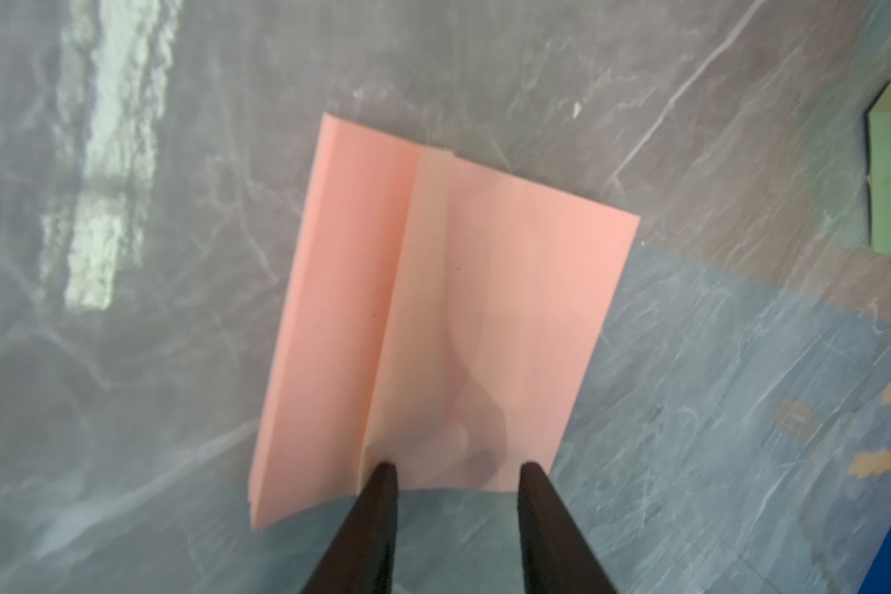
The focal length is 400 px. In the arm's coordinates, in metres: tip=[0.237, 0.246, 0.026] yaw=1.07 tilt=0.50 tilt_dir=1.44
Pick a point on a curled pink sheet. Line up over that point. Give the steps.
Curled pink sheet: pixel (457, 267)
Going straight down, the gripper lands at: (439, 446)
Offset right in the image ≈ 0.005 m
Offset up in the image ≈ 0.046 m
Image right, in the arm's axes = (cos(yaw), sin(yaw)) = (cos(1.07), sin(1.07)) = (0.480, 0.877)
Image up, in the arm's axes = (-sin(yaw), cos(yaw)) = (-0.877, 0.480)
Move = offset right * image right + offset up * image up = 0.005 * (0.480, 0.877) + 0.046 * (-0.877, 0.480) = (-0.038, 0.026) m
New position = tip + move = (0.237, 0.246) + (-0.038, 0.026) = (0.199, 0.272) m
Distance to move = sqrt((-0.038)^2 + 0.026^2) = 0.046 m
Lined up before moving (within 0.02 m)? 0.046 >= 0.02, so no
